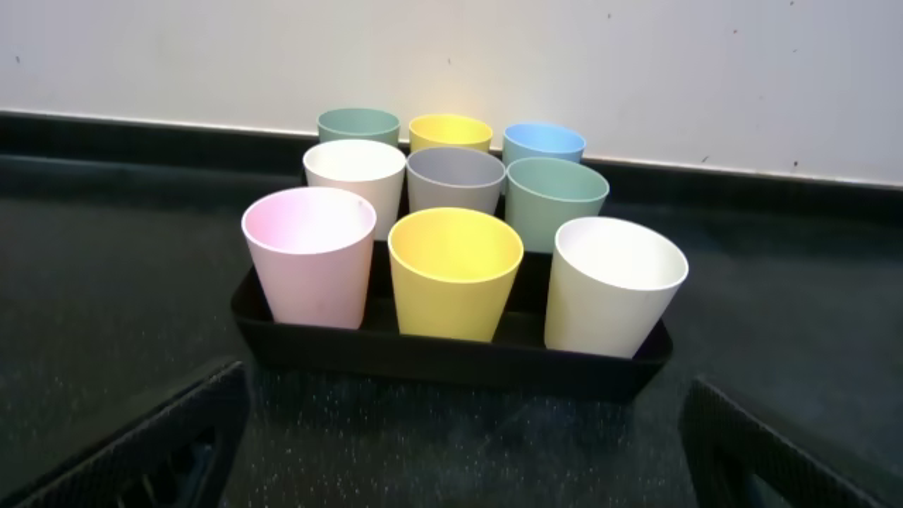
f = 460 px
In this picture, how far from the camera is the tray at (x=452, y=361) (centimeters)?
27.3 cm, roughly.

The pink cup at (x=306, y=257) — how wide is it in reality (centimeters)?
6.6 cm, roughly.

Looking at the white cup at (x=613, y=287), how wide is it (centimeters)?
The white cup at (x=613, y=287): about 6.6 cm.

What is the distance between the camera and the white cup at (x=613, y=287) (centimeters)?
Around 23.6 cm.

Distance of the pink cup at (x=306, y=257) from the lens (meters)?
About 0.242 m from the camera.

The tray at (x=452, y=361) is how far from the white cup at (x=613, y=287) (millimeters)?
Approximately 102 mm.

